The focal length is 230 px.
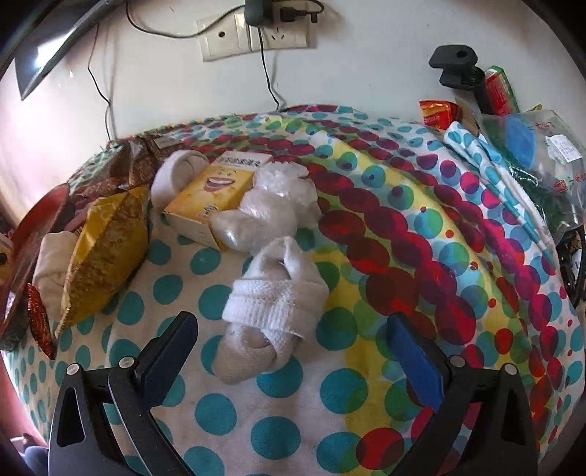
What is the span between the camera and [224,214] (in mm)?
129

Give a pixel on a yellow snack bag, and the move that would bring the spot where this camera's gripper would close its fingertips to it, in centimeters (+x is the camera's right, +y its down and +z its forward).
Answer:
[106, 249], offset (-10.8, -3.6, -3.2)

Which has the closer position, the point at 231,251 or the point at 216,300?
the point at 216,300

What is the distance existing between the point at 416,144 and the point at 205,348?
1.010 ft

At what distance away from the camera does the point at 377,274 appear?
134mm

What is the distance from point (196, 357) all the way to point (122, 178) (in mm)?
198

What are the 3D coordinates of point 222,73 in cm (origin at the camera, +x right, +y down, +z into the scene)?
(-11.4, -28.7, 27.4)

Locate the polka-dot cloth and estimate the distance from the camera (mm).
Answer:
(403, 257), 141 mm

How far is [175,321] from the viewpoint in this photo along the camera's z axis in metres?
0.09

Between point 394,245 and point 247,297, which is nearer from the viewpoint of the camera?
point 247,297

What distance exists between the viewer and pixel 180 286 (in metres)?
0.14

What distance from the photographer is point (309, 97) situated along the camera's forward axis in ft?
1.00

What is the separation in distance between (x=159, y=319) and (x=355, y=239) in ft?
0.47

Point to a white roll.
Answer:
(177, 172)

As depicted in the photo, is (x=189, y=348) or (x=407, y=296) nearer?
(x=189, y=348)

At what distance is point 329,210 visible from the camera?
17.3 cm

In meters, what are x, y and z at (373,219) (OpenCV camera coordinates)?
(0.062, -0.022, 0.164)

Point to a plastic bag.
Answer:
(531, 154)

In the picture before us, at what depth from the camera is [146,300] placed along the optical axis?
5.08 inches

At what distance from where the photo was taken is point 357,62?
0.24 meters

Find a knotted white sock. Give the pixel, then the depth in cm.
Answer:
(273, 311), 8.7 cm

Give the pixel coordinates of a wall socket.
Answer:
(252, 37)

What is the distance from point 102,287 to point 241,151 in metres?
0.21
